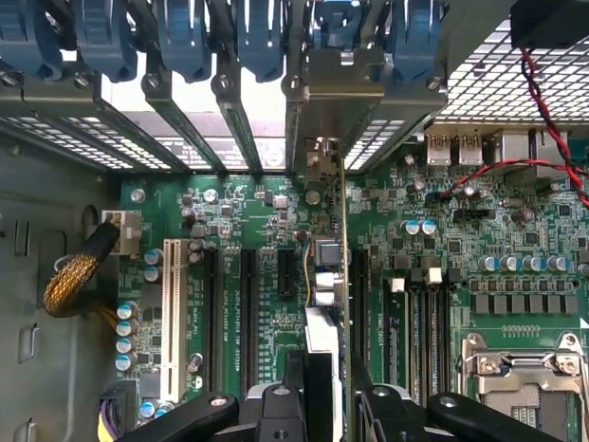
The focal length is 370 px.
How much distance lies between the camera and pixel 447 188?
219mm

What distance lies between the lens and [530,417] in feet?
0.687

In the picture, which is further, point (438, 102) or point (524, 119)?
point (524, 119)

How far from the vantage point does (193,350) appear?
209 millimetres

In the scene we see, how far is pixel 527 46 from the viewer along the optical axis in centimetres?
9.4

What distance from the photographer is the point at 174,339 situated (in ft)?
0.652

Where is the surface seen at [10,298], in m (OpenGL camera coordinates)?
(-0.108, -0.029, -0.140)

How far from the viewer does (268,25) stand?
9.4 cm

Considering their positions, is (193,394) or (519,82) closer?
(519,82)

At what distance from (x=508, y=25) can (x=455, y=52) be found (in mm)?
15

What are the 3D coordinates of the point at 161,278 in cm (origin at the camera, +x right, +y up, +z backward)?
(-7.5, -3.2, -20.9)

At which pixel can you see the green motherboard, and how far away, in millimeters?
(248, 210), 216 millimeters

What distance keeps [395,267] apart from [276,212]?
0.075m

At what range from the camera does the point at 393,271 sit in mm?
215

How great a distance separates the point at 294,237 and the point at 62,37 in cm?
14.4

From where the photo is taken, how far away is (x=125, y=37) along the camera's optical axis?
9.8 cm

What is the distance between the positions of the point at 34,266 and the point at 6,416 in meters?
0.057

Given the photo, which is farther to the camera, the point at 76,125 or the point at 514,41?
the point at 76,125

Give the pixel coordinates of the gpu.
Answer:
(326, 295)
